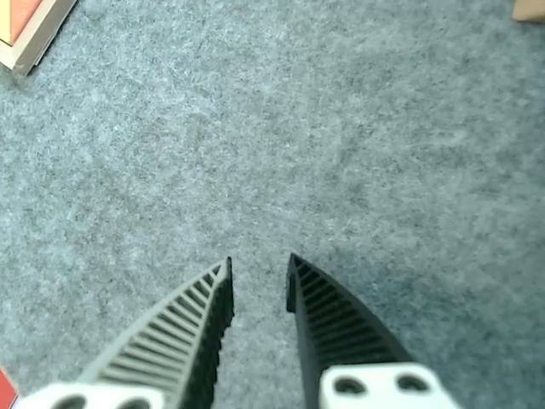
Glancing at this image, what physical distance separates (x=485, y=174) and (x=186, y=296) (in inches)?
4.35

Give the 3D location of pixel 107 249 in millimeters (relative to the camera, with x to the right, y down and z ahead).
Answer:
(-76, 20, 178)

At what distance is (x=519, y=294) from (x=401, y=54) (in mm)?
99

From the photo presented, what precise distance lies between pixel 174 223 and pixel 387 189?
0.301 ft

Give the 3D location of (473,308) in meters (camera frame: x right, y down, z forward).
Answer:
(0.068, 0.035, 0.131)

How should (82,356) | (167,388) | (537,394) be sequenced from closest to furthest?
(167,388), (537,394), (82,356)

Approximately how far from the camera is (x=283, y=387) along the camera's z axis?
0.475ft

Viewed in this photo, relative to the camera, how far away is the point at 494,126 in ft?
0.457

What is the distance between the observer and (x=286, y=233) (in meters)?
0.155

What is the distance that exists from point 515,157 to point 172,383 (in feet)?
0.431

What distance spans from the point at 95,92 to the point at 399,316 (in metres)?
0.176

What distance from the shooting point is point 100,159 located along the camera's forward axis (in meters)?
0.188

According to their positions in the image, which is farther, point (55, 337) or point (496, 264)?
point (55, 337)

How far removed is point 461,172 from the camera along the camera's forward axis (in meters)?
0.140

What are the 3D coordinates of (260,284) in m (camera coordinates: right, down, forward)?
(-0.005, 0.031, 0.155)

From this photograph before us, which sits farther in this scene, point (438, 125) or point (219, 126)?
point (219, 126)

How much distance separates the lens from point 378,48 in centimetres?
15.8

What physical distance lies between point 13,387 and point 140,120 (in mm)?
139

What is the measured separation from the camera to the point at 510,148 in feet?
0.448

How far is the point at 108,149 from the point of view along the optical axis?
187 mm

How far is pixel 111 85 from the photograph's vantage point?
0.194 meters

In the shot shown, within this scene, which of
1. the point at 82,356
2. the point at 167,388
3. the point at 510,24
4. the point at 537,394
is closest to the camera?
the point at 167,388
